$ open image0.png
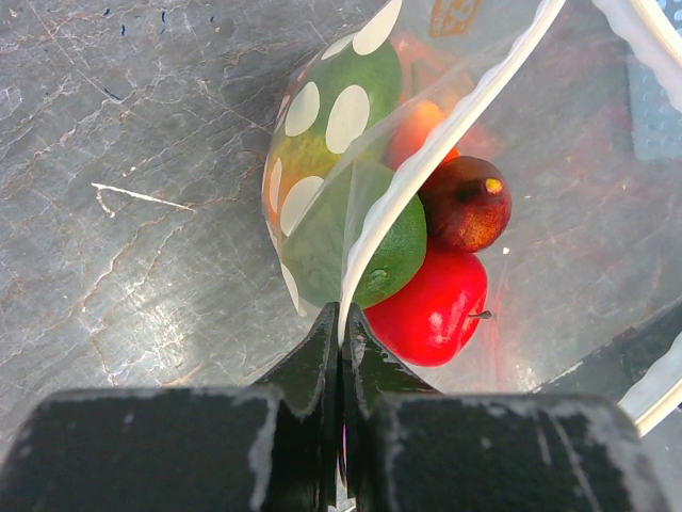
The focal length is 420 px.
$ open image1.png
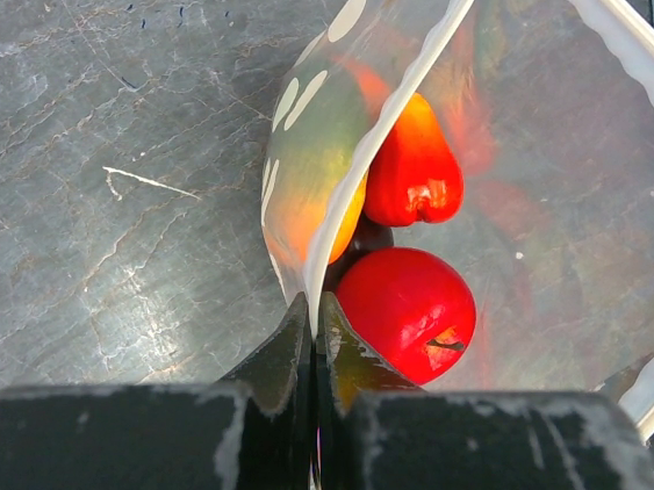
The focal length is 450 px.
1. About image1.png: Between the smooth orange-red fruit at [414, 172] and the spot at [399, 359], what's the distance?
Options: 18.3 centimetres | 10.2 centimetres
10.2 centimetres
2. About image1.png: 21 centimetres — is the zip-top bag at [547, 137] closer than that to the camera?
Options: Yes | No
No
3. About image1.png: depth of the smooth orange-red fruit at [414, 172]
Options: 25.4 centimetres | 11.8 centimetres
25.4 centimetres
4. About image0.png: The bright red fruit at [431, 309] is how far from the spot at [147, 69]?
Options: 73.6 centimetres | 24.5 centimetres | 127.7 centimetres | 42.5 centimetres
24.5 centimetres
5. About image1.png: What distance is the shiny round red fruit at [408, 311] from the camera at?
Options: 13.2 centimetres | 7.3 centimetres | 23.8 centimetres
23.8 centimetres
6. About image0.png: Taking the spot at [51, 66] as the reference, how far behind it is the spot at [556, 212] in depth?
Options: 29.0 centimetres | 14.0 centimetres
14.0 centimetres
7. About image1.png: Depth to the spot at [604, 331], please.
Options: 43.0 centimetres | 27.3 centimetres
43.0 centimetres
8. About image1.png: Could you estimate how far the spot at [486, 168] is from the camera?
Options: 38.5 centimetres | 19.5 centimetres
38.5 centimetres
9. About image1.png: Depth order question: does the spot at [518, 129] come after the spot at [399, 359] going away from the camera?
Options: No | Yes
Yes
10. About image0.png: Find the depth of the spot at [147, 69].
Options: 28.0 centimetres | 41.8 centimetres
28.0 centimetres
